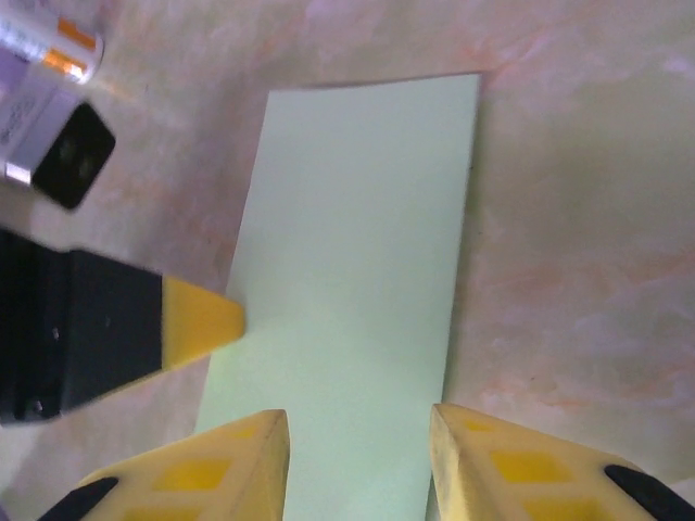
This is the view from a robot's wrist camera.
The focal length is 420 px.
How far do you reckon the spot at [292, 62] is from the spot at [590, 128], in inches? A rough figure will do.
7 inches
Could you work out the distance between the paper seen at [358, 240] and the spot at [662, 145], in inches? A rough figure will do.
5 inches
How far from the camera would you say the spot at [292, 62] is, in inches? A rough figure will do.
10 inches
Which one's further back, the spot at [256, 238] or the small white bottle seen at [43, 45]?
The small white bottle seen at [43, 45]
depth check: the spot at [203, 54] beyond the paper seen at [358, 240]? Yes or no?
Yes
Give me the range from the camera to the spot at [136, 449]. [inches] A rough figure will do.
10 inches
